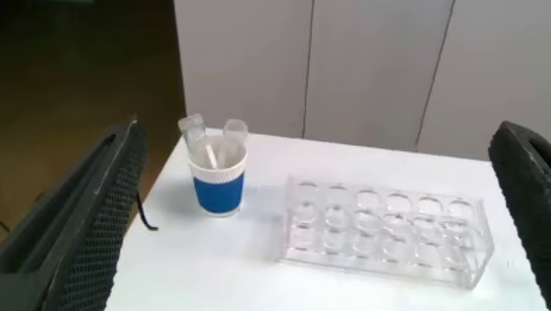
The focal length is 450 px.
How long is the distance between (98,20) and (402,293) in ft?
9.898

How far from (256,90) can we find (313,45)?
0.775 ft

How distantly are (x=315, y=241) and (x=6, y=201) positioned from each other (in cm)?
161.5

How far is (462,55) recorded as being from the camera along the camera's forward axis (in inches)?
51.01

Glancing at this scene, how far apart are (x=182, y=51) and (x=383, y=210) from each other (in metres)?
0.987

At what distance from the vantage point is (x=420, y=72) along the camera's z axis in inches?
55.61

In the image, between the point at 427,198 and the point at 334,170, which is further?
the point at 334,170

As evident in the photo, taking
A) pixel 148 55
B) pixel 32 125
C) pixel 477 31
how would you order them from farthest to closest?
pixel 148 55 → pixel 32 125 → pixel 477 31

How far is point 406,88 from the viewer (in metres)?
1.457

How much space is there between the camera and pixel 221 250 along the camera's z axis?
1.870 ft

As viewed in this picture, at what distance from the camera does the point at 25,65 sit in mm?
2558

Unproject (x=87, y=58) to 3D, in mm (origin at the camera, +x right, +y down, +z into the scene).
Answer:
(-1096, -567, 2620)

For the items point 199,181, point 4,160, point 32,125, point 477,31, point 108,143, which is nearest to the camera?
point 108,143

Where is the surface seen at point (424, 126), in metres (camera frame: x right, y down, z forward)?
(0.503, -0.097, 1.524)

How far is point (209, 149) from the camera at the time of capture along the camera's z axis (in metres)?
0.591

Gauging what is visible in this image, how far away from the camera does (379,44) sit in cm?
135.7

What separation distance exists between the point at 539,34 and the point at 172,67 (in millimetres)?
1898

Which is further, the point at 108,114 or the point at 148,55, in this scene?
the point at 148,55

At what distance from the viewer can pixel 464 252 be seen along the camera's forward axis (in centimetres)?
50.8

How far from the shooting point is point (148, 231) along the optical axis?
591 mm

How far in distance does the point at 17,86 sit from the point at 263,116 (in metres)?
1.601

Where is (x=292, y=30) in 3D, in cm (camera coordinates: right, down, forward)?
(5.2, -36.8, 132.4)
